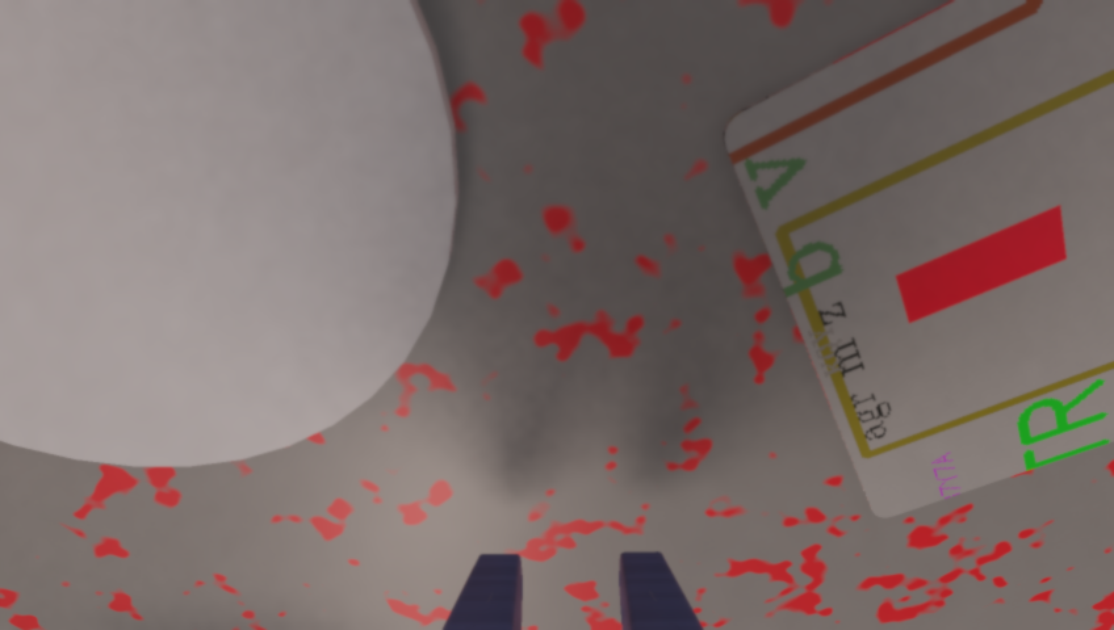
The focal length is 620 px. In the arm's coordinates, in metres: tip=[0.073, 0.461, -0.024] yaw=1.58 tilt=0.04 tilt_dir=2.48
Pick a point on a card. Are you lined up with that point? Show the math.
Card: at (949, 240)
Spot straight below the gripper: (567, 512)
Gap right in the image ≈ 0.055 m
Gap up in the image ≈ 0.056 m
Image right, in the arm's axes = (cos(yaw), sin(yaw)) = (cos(1.58), sin(1.58)) = (-0.009, 1.000)
Image up, in the arm's axes = (-sin(yaw), cos(yaw)) = (-1.000, -0.009)
Move = gap right × image right + gap up × image up = 0.055 × (-0.009, 1.000) + 0.056 × (-1.000, -0.009) = (-0.056, 0.054) m
Target = tip + move = (0.073, 0.461) + (-0.056, 0.054) = (0.017, 0.515) m
Distance to move = √((-0.056)² + 0.054²) = 0.078 m
Lined up (within 0.02 m)? 0.078 ≥ 0.02, so no
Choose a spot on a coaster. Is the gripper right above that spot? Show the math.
Coaster: at (213, 219)
Spot straight below the gripper: (567, 512)
Gap right in the image ≈ -0.045 m
Gap up in the image ≈ 0.062 m
Image right, in the arm's axes = (cos(yaw), sin(yaw)) = (cos(1.58), sin(1.58)) = (-0.009, 1.000)
Image up, in the arm's axes = (-sin(yaw), cos(yaw)) = (-1.000, -0.009)
Move = gap right × image right + gap up × image up = -0.045 × (-0.009, 1.000) + 0.062 × (-1.000, -0.009) = (-0.062, -0.046) m
Target = tip + move = (0.073, 0.461) + (-0.062, -0.046) = (0.011, 0.415) m
Distance to move = √((-0.062)² + (-0.046)²) = 0.077 m
Lined up (within 0.02 m)? 0.077 ≥ 0.02, so no
